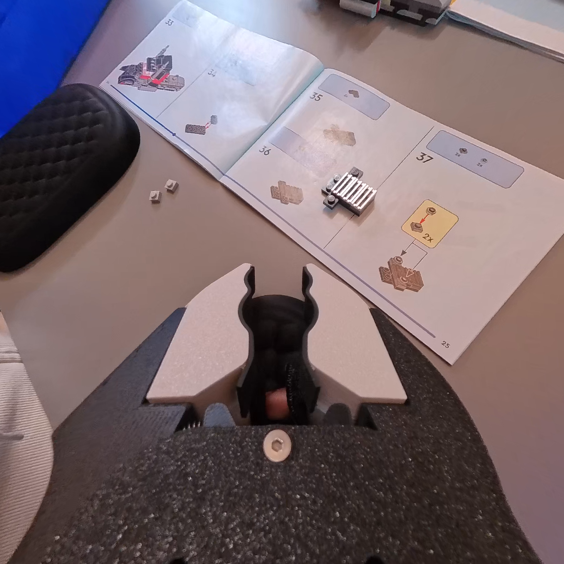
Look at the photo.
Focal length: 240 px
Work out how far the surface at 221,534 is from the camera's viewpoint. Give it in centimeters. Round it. 4
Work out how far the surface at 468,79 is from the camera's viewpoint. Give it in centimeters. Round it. 17
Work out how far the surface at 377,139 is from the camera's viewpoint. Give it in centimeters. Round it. 17
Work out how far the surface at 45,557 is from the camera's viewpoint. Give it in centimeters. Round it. 4
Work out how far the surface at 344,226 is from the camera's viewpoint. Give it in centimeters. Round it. 16
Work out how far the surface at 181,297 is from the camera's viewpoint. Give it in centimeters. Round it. 17
